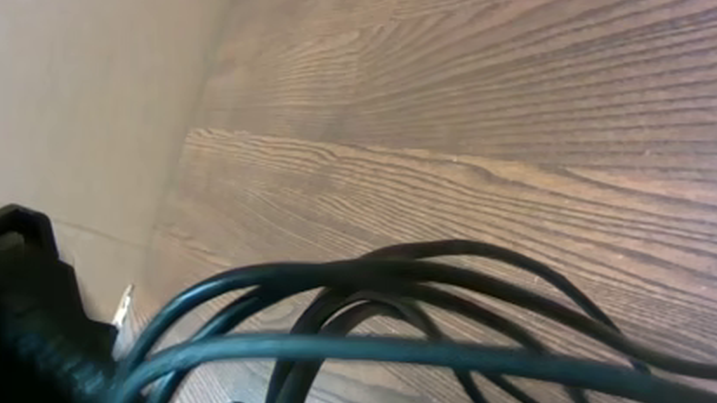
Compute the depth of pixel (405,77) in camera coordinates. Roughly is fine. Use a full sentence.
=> The camera sees pixel (405,77) at a depth of 0.51 m.
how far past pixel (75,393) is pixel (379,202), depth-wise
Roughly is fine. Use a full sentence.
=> The depth gap between pixel (75,393) and the farther pixel (379,202) is 0.35 m.
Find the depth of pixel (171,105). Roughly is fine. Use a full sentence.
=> As far as I can tell, pixel (171,105) is 0.96 m from the camera.
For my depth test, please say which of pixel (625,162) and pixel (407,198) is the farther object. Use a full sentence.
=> Of pixel (625,162) and pixel (407,198), the one sitting further away is pixel (407,198).
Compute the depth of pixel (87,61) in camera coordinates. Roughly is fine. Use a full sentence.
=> The distance from the camera to pixel (87,61) is 0.87 m.
